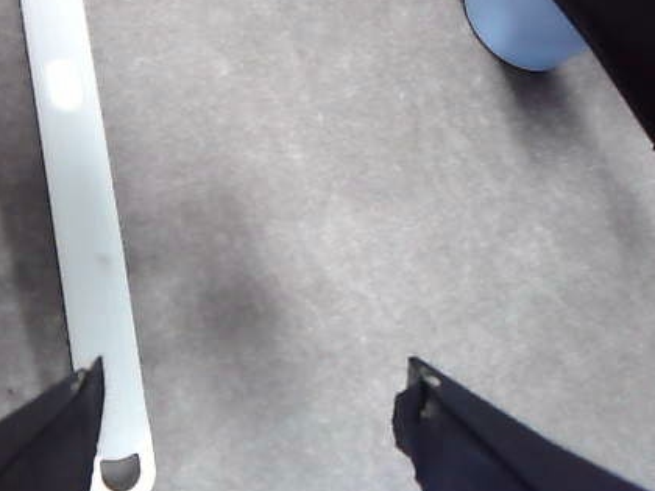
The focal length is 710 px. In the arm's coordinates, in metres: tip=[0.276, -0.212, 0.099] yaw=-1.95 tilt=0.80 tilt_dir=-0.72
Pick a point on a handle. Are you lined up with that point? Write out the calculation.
Handle: pixel (80, 178)
Where the gripper would land, going straight down: (158, 437)
Offset right in the image ~ -0.030 m
Offset up in the image ~ 0.073 m
Image right, in the arm's axes = (cos(yaw), sin(yaw)) = (cos(-1.95), sin(-1.95)) = (-0.370, -0.929)
Image up, in the arm's axes = (-sin(yaw), cos(yaw)) = (0.929, -0.370)
Move = offset right * image right + offset up * image up = -0.030 * (-0.370, -0.929) + 0.073 * (0.929, -0.370) = (0.079, 0.001) m
Target = tip + move = (0.276, -0.212) + (0.079, 0.001) = (0.355, -0.211) m
Length of the move = sqrt(0.079**2 + 0.001**2) = 0.079 m
Lined up (within 0.02 m)? 0.079 >= 0.02, so no
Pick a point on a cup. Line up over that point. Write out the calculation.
Cup: pixel (521, 3)
Where the gripper would land, going straight down: (158, 437)
Offset right in the image ~ 0.133 m
Offset up in the image ~ 0.170 m
Image right, in the arm's axes = (cos(yaw), sin(yaw)) = (cos(-1.95), sin(-1.95)) = (-0.370, -0.929)
Image up, in the arm's axes = (-sin(yaw), cos(yaw)) = (0.929, -0.370)
Move = offset right * image right + offset up * image up = 0.133 * (-0.370, -0.929) + 0.170 * (0.929, -0.370) = (0.109, -0.186) m
Target = tip + move = (0.276, -0.212) + (0.109, -0.186) = (0.385, -0.398) m
Length of the move = sqrt(0.109**2 + (-0.186)**2) = 0.216 m
Already lined up (within 0.02 m)? 0.216 >= 0.02, so no
